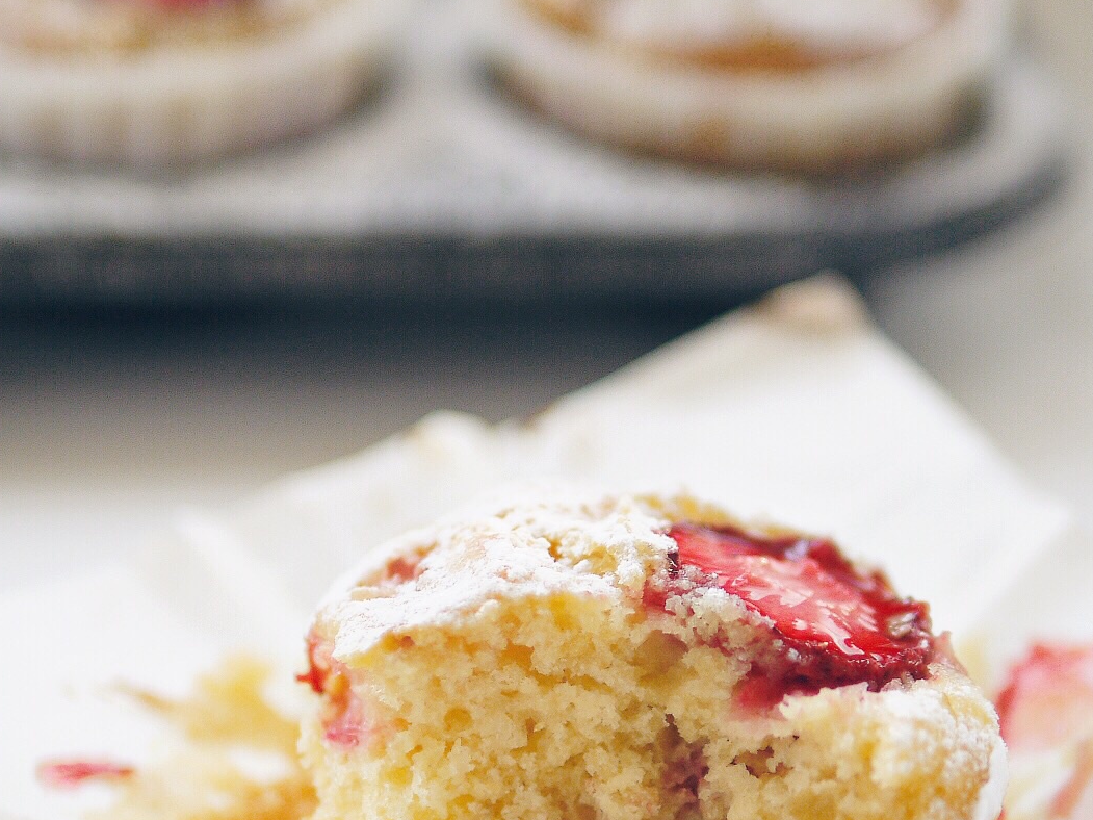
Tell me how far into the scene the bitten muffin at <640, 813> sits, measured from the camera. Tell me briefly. That's 22.9cm.
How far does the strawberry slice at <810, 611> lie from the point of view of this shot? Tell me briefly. 22.7cm from the camera.
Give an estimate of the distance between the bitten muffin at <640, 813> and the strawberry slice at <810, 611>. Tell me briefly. Just about 2.4cm.
